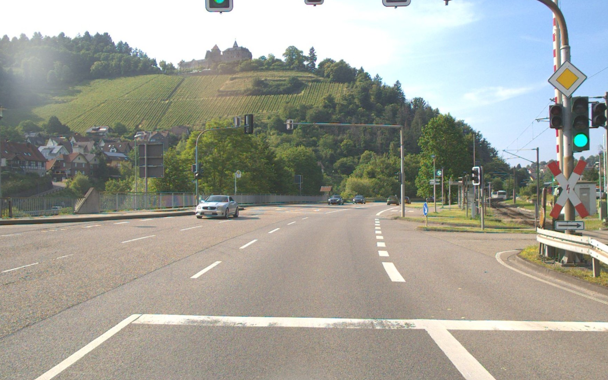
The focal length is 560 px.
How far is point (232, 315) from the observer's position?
280 inches

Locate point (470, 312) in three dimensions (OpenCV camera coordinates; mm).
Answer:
(2248, 1577, 7548)

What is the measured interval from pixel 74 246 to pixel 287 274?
23.8ft

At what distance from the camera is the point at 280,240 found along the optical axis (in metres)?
19.0

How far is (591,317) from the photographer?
7.33 m

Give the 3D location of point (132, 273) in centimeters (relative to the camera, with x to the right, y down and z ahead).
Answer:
(-316, 147, 1043)

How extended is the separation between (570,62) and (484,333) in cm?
852

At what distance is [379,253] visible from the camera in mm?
15188

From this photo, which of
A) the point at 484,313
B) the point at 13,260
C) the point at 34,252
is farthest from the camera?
the point at 34,252

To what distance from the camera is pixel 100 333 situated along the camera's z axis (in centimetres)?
598

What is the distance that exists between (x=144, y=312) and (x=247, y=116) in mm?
33959

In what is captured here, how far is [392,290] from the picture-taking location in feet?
29.9

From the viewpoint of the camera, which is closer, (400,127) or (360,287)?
(360,287)

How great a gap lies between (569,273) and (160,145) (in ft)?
113

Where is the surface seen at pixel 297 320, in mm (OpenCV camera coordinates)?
(-81, 1509, 6826)

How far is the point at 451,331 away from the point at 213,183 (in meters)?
60.0

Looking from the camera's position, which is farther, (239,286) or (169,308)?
(239,286)

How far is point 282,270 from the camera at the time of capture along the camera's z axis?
11364 mm

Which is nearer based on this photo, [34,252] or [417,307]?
[417,307]

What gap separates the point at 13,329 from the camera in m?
6.10

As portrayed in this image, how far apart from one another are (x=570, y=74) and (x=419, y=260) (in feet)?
17.4

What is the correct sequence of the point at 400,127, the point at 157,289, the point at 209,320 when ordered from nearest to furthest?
1. the point at 209,320
2. the point at 157,289
3. the point at 400,127

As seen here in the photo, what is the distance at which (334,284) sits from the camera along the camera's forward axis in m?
9.63
